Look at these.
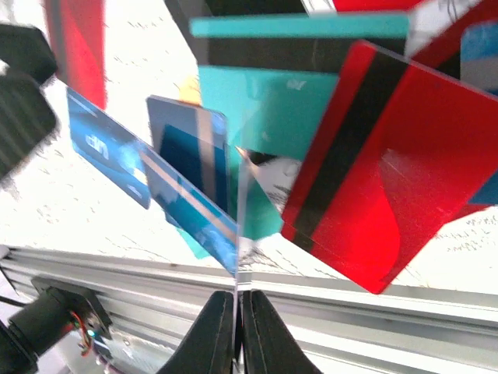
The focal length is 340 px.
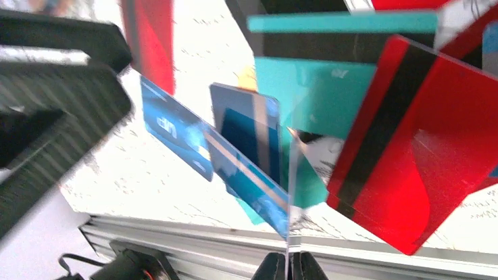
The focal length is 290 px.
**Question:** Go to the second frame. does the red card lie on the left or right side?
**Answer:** Right

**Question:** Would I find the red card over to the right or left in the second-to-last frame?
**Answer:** Right

